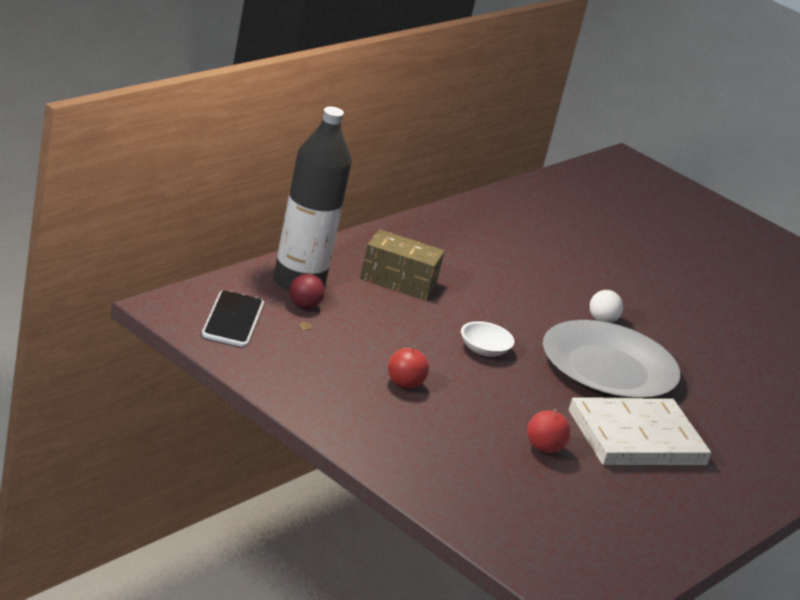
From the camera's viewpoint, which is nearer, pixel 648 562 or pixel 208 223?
pixel 648 562

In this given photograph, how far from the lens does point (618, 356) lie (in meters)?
2.936

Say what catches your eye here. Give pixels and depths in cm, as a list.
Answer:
- box (639, 431): 270.5 cm
- phone (233, 318): 278.1 cm

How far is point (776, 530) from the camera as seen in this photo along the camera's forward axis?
259.2 cm

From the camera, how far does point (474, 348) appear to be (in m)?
2.833

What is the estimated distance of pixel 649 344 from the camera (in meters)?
2.963

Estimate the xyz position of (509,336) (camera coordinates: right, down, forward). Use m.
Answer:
(0.178, 0.059, 2.879)

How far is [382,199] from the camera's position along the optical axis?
11.519 feet

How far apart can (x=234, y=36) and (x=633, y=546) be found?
144.92 inches

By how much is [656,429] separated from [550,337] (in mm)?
277

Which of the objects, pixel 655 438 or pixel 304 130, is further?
pixel 304 130

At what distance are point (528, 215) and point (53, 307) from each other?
926 millimetres

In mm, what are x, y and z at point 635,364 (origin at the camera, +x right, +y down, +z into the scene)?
(388, 106, 2925)

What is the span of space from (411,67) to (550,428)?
3.310 feet

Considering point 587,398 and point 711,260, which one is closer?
point 587,398

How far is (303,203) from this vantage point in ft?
9.294

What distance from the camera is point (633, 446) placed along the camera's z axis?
104.90 inches

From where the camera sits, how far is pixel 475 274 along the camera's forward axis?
3093 mm
